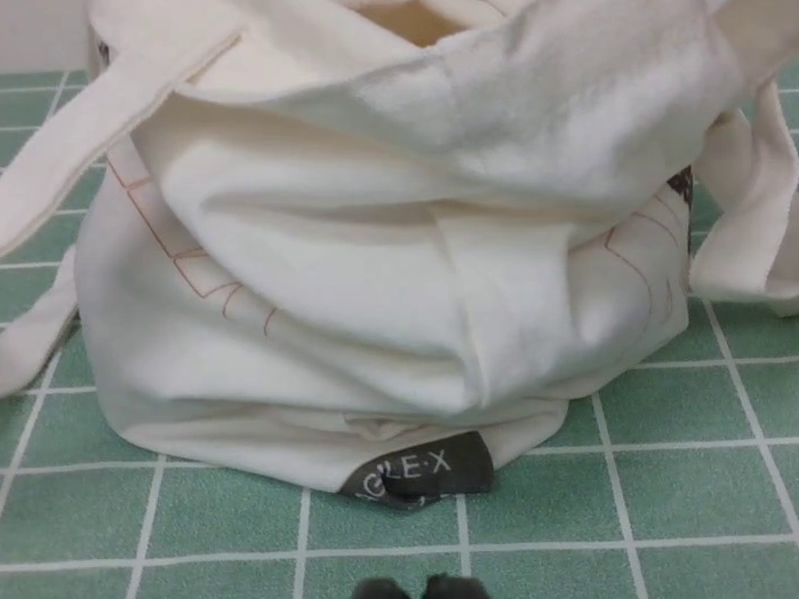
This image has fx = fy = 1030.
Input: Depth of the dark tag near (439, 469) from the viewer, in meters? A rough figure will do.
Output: 0.30 m
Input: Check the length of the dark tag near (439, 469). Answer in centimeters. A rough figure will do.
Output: 5 cm
